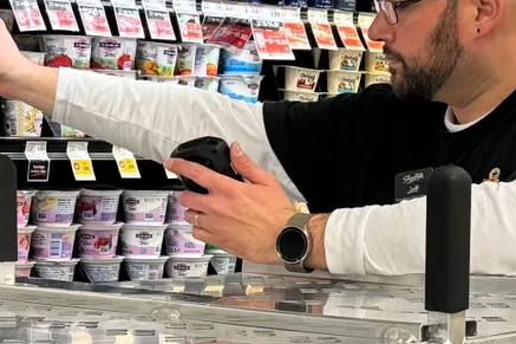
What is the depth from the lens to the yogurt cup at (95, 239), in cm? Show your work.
Opposite edges: (75, 241), (118, 241)
Actual span across the view ≈ 9.7 cm
Span in the image = 118 - 75 = 43 px
Focal length ≈ 1460 px
Depth = focal length × actual span / span in the image = 1460 × 9.7 / 43 = 329.3 cm
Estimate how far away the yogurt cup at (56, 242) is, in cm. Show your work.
Opposite edges: (31, 242), (75, 242)
Actual span across the view ≈ 9.5 cm
Span in the image = 75 - 31 = 44 px
Depth = focal length × actual span / span in the image = 1460 × 9.5 / 44 = 315.2 cm
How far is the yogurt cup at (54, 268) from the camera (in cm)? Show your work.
Opposite edges: (31, 270), (75, 270)
Actual span across the view ≈ 9.7 cm
Span in the image = 75 - 31 = 44 px
Depth = focal length × actual span / span in the image = 1460 × 9.7 / 44 = 321.9 cm
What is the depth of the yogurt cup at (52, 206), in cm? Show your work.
Opposite edges: (31, 207), (76, 207)
Actual span across the view ≈ 9.7 cm
Span in the image = 76 - 31 = 45 px
Depth = focal length × actual span / span in the image = 1460 × 9.7 / 45 = 314.7 cm
